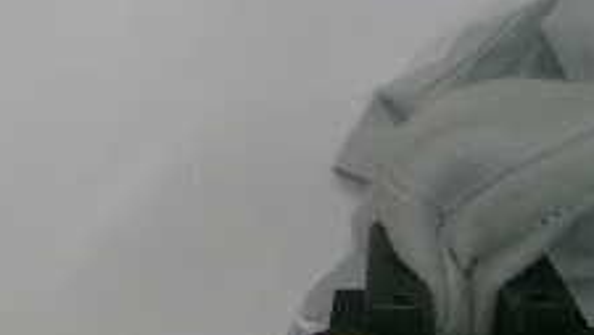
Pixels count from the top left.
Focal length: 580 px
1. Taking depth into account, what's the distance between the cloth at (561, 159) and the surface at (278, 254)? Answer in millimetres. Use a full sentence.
The distance separating the cloth at (561, 159) and the surface at (278, 254) is roughly 170 millimetres.
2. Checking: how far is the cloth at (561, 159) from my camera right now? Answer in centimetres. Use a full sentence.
Along the camera's viewing axis, the cloth at (561, 159) is 9 centimetres out.
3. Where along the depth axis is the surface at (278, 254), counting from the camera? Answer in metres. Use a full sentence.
Measured from the camera, the surface at (278, 254) is 0.25 metres away.
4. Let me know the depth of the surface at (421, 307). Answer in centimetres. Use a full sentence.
From the viewpoint of this photo, the surface at (421, 307) is 8 centimetres away.
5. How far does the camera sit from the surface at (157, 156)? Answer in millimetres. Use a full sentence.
The surface at (157, 156) lies at roughly 272 millimetres from the camera.
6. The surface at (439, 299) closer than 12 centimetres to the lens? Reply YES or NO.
YES
